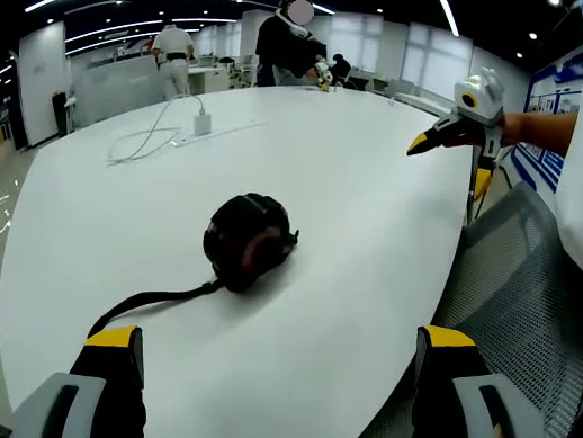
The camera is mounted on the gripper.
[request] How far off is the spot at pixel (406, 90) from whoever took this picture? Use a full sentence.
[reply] The camera sees the spot at pixel (406, 90) at a depth of 3.88 m.
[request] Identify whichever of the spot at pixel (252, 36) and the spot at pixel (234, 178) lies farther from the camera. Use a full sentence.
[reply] Comparing how far the spot at pixel (252, 36) and the spot at pixel (234, 178) are from the camera, the farther is the spot at pixel (252, 36).
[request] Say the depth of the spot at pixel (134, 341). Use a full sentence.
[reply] The distance between the lens and the spot at pixel (134, 341) is 0.08 m.
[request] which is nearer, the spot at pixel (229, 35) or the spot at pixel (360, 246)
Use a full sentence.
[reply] Between the spot at pixel (229, 35) and the spot at pixel (360, 246), the one more in the foreground is the spot at pixel (360, 246).
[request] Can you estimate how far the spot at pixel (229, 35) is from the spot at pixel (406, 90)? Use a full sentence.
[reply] The spot at pixel (229, 35) lies at a distance from the spot at pixel (406, 90) of about 4.94 m.
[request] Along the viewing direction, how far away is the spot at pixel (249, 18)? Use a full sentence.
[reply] From the viewpoint of this photo, the spot at pixel (249, 18) is 4.60 m away.
